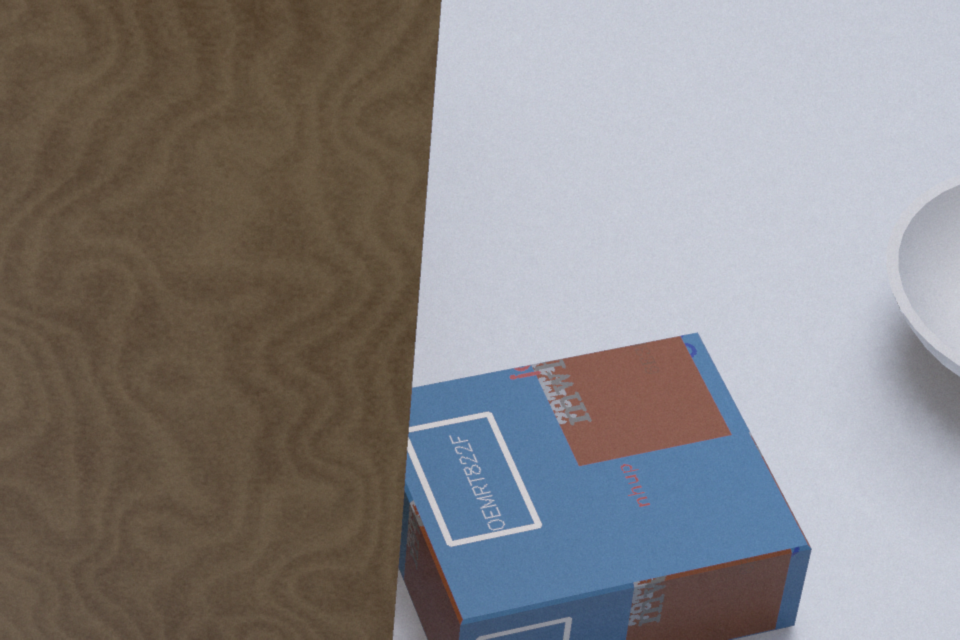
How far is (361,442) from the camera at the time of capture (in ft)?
1.336

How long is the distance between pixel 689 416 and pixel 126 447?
12.04 inches

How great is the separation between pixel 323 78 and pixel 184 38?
0.058 ft

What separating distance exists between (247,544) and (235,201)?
2.59 inches

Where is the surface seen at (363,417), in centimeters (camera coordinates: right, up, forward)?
(-1.6, -1.3, 40.4)

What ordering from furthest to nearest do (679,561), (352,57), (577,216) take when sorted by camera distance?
(577,216), (679,561), (352,57)

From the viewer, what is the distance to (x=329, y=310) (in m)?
0.389

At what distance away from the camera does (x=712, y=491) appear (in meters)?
0.681

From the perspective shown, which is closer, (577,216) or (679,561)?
(679,561)

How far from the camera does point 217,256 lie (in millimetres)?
382

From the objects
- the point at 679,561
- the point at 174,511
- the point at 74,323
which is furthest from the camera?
the point at 679,561

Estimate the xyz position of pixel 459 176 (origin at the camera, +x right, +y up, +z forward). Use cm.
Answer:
(-0.5, 3.8, 79.2)

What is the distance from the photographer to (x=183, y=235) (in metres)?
0.379

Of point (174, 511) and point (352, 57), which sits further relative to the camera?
point (174, 511)

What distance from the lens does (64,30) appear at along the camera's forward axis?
355mm

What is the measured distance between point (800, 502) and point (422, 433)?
97 millimetres

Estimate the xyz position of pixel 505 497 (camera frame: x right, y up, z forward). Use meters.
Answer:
(0.006, -0.040, 0.675)

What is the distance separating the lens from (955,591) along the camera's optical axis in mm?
703

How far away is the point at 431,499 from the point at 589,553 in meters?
0.038

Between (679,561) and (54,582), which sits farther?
(679,561)

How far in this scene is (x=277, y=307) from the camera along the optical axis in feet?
1.274

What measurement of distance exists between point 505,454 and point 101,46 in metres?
0.338

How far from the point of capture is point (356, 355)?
15.55 inches
